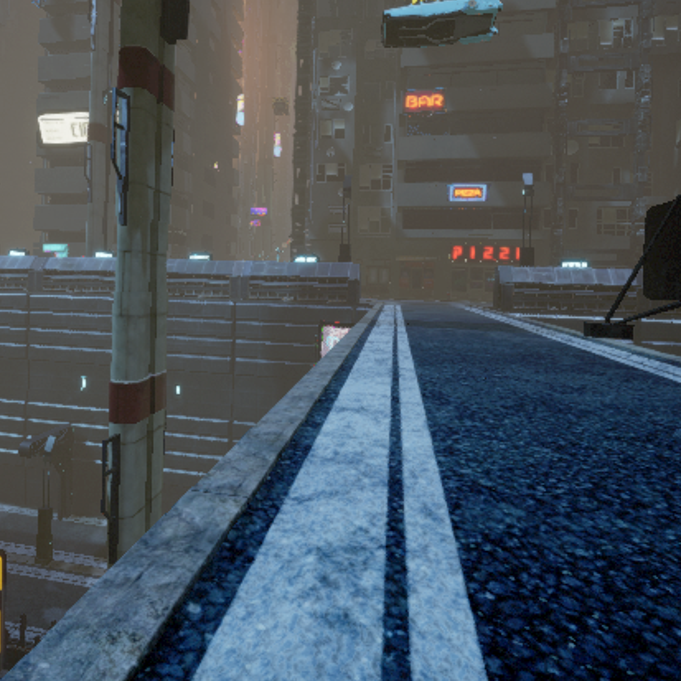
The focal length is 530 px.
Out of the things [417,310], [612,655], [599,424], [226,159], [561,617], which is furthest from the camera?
[226,159]

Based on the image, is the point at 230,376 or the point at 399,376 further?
the point at 230,376

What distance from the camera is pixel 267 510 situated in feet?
7.68

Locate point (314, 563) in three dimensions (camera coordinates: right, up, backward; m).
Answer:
(-0.11, -0.75, -1.90)

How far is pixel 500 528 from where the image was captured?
2.30 meters

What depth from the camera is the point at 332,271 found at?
26211 millimetres

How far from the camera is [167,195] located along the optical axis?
1486cm

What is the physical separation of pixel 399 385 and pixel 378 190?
33.9m

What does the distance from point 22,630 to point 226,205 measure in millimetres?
39971

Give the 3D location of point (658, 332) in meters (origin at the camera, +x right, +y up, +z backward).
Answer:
(13.20, 0.55, -24.48)

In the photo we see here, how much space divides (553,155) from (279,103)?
30034mm

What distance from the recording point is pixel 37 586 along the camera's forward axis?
21813 mm

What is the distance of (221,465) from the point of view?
8.81ft

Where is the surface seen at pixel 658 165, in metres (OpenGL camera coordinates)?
(22.15, 12.63, -39.64)

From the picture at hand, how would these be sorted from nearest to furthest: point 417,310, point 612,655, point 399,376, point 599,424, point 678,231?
point 612,655 → point 599,424 → point 399,376 → point 678,231 → point 417,310

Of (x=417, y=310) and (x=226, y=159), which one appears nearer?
(x=417, y=310)

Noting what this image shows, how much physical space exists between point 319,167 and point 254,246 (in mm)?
41970

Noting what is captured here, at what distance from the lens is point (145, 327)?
1414 cm

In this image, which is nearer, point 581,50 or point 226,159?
point 581,50

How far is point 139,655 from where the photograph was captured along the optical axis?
1344mm

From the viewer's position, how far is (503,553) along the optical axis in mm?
2099

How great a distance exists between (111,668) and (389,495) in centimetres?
147

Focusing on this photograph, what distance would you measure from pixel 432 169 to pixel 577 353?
1101 inches
